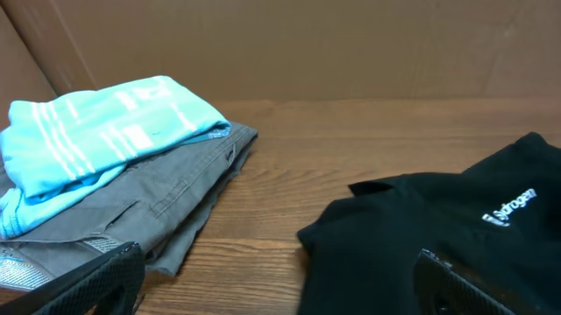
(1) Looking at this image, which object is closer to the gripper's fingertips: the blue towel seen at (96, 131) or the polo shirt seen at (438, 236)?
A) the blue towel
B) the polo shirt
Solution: B
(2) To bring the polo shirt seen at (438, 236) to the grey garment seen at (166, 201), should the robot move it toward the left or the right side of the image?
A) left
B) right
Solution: A
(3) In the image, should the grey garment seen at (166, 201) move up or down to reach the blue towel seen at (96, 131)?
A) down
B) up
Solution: B
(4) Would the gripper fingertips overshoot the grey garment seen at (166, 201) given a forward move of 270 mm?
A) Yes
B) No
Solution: A
